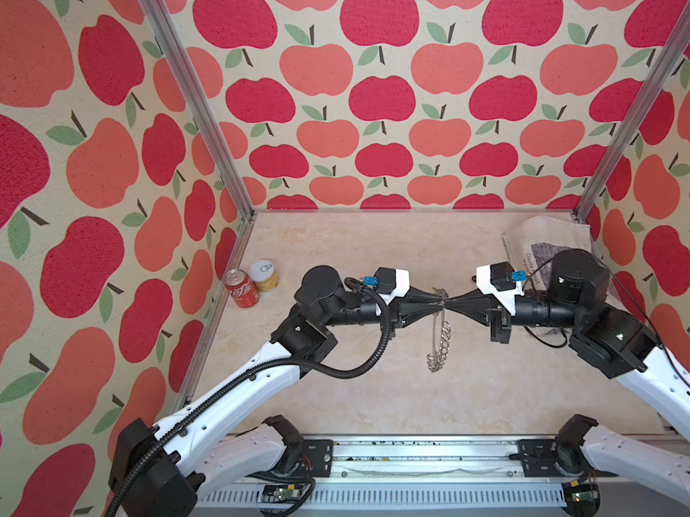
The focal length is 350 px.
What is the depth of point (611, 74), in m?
0.918
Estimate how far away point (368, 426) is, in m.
0.796
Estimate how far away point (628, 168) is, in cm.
102.5
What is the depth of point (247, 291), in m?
0.946
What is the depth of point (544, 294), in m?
0.527
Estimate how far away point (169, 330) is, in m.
0.857
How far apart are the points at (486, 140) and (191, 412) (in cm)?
99.3
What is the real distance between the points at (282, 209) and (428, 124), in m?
0.614
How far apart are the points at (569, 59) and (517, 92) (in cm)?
14.2
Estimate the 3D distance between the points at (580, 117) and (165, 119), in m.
1.111
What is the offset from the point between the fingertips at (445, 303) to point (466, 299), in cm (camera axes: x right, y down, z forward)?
3.1, -0.9, -2.0
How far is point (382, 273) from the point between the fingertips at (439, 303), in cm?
10.9
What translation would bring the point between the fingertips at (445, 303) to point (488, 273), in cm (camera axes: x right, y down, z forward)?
4.5, -5.8, -9.6
